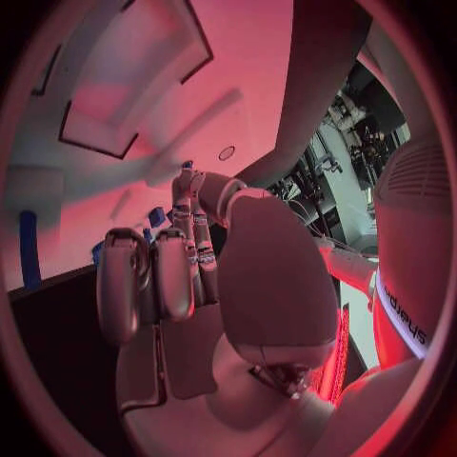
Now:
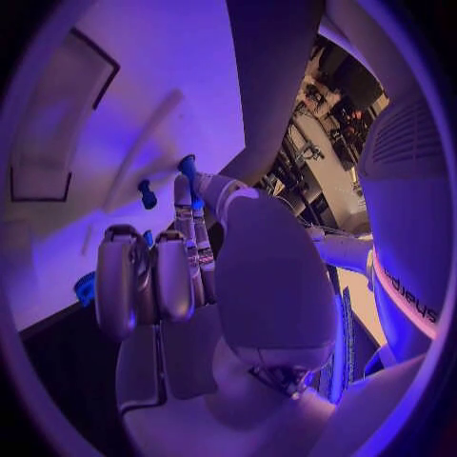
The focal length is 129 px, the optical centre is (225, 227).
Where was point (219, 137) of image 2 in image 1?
[257, 135]
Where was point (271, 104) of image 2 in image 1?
[305, 114]
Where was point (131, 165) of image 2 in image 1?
[182, 143]
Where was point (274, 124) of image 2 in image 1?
[303, 132]
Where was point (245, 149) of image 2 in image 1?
[273, 150]
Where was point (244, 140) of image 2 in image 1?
[275, 141]
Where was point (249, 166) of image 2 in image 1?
[273, 166]
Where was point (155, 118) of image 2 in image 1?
[215, 106]
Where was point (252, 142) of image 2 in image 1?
[281, 144]
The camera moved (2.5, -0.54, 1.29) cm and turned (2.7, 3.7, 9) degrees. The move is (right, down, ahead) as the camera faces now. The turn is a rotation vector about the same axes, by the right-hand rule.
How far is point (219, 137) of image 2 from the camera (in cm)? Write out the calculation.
Match in image 1: (257, 135)
Lens distortion: too large to triangulate
Depth by eye ≈ 14.6 cm
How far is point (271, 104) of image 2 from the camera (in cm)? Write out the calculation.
Match in image 1: (305, 114)
Lens distortion: too large to triangulate
Depth by eye ≈ 15.6 cm
